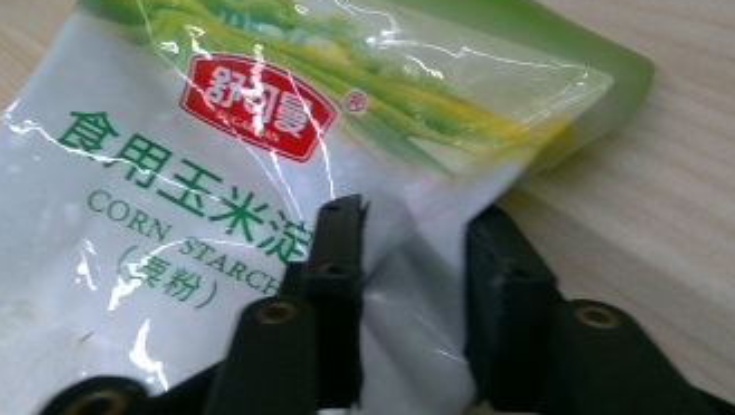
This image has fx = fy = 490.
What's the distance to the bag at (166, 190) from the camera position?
12.6 cm
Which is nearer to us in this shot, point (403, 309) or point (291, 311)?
point (291, 311)
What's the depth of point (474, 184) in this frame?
9.3 cm
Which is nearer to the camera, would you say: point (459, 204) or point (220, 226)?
point (459, 204)
